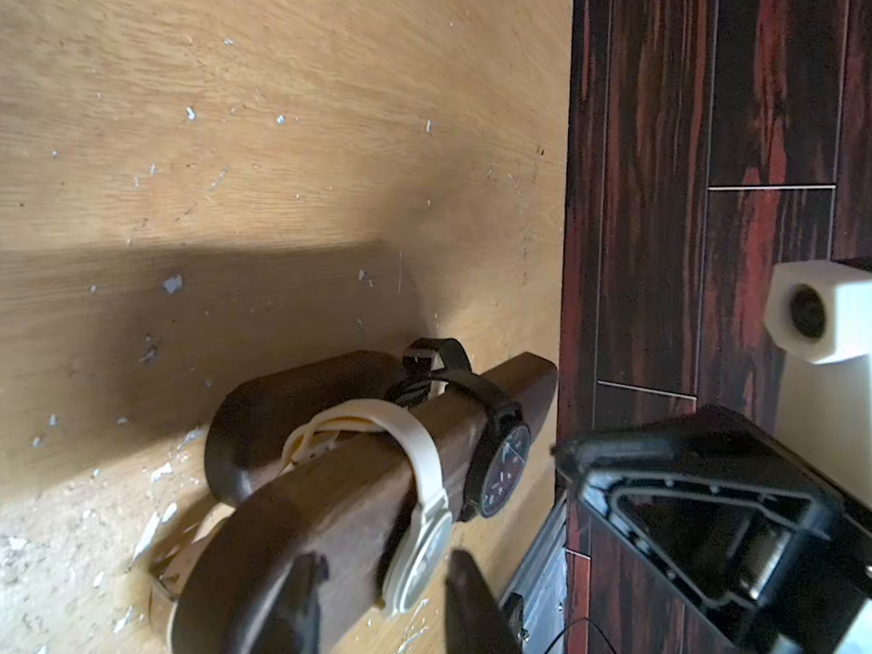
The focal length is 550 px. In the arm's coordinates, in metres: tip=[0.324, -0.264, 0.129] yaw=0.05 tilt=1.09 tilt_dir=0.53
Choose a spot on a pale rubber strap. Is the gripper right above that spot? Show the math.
Pale rubber strap: at (363, 414)
Going straight down, the gripper lands at: (17, 449)
Offset right in the picture ≈ 0.068 m
Offset up in the picture ≈ 0.003 m
Picture right, in the arm's axes = (cos(yaw), sin(yaw)) = (cos(0.05), sin(0.05)) = (0.999, 0.050)
Picture up, in the arm's axes = (-sin(yaw), cos(yaw)) = (-0.050, 0.999)
Move = offset right × picture right + offset up × picture up = 0.068 × (0.999, 0.050) + 0.003 × (-0.050, 0.999) = (0.068, 0.006) m
Target = tip + move = (0.324, -0.264) + (0.068, 0.006) = (0.392, -0.258) m
Length of the move = √(0.068² + 0.006²) = 0.068 m
Lined up (within 0.02 m)? 0.068 ≥ 0.02, so no
